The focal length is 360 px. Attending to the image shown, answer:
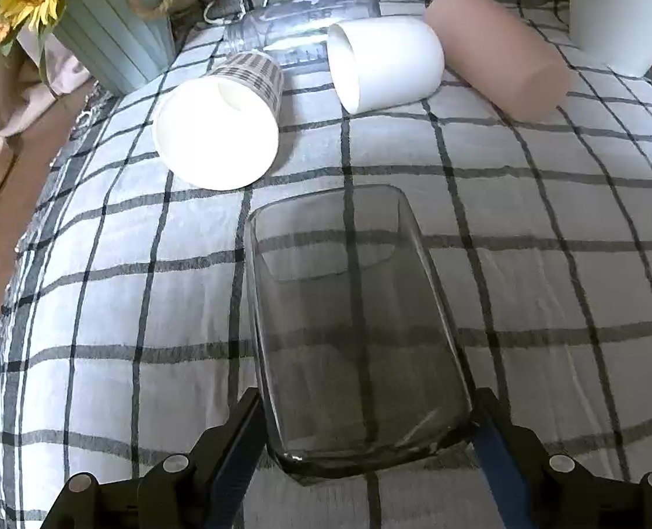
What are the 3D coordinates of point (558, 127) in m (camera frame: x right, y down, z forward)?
(0.166, -0.106, 0.209)

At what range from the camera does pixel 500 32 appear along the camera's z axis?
0.607ft

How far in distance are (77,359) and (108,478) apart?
7.5 cm

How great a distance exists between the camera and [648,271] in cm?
14.5

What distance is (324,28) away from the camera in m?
0.241

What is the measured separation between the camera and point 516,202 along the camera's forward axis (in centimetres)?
18.0

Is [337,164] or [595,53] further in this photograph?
[595,53]

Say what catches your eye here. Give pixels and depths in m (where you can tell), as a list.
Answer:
- white plant pot [623,17]
- clear plastic bottle [302,23]
- pink cup [501,52]: 0.184 m
- plaid paper cup [221,127]: 0.181 m
- sunflower pot [110,28]
- clear smoky glass cup [355,325]

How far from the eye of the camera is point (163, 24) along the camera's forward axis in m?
0.309

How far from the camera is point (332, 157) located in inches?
8.53

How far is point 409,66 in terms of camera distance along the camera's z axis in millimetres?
195

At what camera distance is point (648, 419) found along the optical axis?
0.108 metres

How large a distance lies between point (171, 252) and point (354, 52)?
158 mm

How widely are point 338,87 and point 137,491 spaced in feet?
0.863

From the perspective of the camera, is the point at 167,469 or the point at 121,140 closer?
the point at 167,469

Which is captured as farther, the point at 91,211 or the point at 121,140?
the point at 121,140

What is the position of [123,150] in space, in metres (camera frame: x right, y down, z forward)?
(-0.181, -0.104, 0.272)

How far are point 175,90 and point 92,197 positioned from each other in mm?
142
